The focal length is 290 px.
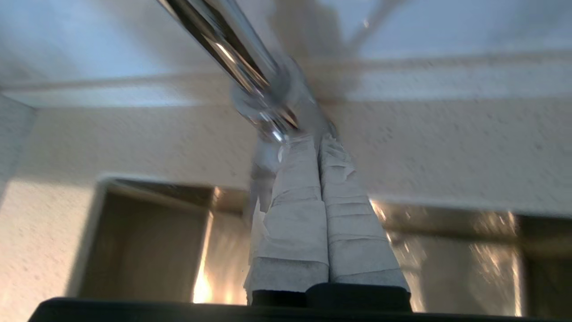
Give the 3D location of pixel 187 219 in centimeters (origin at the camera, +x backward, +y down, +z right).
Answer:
(-48.4, 9.8, -16.9)

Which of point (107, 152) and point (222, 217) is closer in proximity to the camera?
point (107, 152)

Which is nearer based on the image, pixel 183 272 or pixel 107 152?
pixel 107 152

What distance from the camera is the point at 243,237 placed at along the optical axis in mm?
519

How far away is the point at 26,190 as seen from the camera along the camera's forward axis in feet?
1.235

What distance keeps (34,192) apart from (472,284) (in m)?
0.602

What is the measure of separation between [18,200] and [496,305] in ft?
2.134

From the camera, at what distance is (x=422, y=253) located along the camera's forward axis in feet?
1.411

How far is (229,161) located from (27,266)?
0.289 metres

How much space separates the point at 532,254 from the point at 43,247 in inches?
23.64

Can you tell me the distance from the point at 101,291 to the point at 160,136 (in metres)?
0.202

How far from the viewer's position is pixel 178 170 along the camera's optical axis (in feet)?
1.014

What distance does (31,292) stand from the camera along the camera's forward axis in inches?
13.11

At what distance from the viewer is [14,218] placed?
0.369m

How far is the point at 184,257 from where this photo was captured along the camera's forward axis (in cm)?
48.2

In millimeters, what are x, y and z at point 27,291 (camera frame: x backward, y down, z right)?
(-335, 152, -304)

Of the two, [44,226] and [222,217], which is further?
[222,217]

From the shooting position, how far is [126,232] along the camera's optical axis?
0.373 metres

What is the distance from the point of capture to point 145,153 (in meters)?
0.331

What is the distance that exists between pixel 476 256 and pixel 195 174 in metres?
0.397

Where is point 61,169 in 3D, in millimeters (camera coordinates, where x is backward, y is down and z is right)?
(-368, 10, -291)
